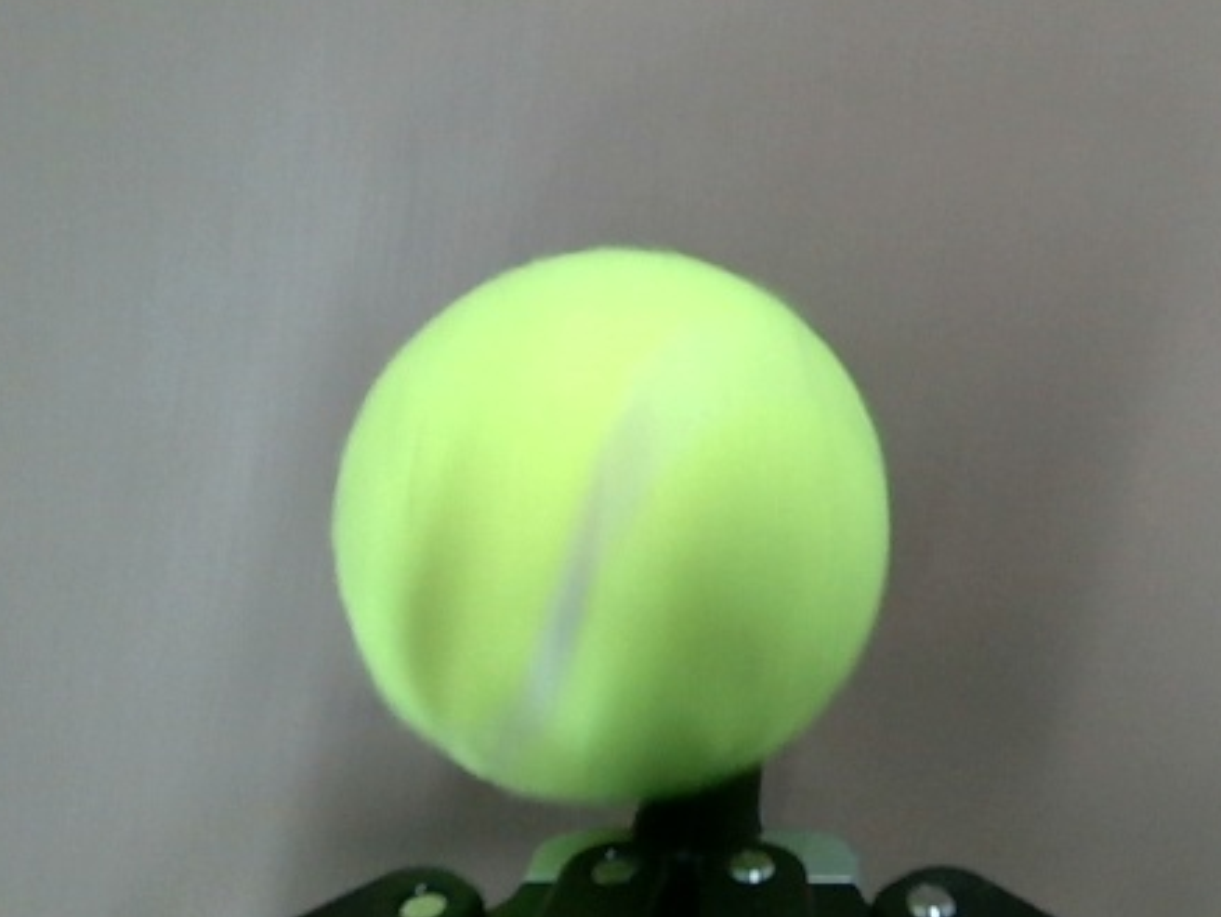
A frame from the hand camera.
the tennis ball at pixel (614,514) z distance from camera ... 11.9 centimeters
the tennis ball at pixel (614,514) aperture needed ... 6.7 centimeters
